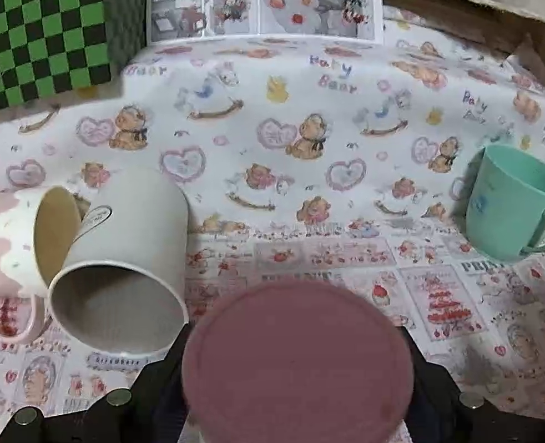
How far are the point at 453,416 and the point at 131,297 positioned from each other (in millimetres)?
212

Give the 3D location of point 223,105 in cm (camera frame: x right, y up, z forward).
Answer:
(-3.4, 8.0, 22.4)

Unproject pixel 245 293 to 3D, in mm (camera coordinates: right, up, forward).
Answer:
(-9, -23, 106)

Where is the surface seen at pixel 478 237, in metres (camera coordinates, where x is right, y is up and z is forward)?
(0.191, -0.013, 0.276)

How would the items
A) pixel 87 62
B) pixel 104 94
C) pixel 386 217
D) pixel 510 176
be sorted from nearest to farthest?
pixel 87 62, pixel 104 94, pixel 510 176, pixel 386 217

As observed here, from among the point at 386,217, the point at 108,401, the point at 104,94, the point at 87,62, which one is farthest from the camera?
the point at 386,217

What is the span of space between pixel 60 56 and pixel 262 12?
18.4 cm

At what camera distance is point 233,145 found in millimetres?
248

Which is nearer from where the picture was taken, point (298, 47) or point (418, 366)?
point (418, 366)

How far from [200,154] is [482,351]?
0.831 ft

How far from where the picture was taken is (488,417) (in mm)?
61

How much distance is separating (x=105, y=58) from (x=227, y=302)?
0.548 feet

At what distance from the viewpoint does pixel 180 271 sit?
0.190 m

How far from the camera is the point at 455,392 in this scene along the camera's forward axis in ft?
0.241

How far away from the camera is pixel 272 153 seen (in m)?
0.256

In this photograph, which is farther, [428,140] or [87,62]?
[428,140]

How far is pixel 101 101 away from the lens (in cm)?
20.2

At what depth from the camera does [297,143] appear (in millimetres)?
250

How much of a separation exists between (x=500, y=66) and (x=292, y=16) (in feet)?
0.803

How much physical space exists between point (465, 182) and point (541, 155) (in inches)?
4.42

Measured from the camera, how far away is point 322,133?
250 mm

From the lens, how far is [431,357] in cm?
19.7

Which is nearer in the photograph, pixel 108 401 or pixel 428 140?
pixel 108 401
